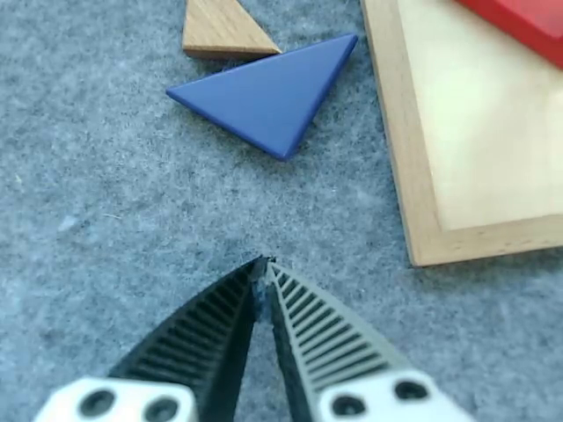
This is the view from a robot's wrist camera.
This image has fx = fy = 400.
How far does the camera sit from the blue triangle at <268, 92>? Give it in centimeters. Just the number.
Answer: 12.7
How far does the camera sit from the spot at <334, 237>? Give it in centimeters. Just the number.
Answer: 13.1
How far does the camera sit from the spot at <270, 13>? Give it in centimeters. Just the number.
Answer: 13.9
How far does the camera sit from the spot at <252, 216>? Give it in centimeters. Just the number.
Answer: 13.5
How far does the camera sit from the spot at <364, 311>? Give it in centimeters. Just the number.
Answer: 12.9
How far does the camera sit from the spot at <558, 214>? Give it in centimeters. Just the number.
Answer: 11.8
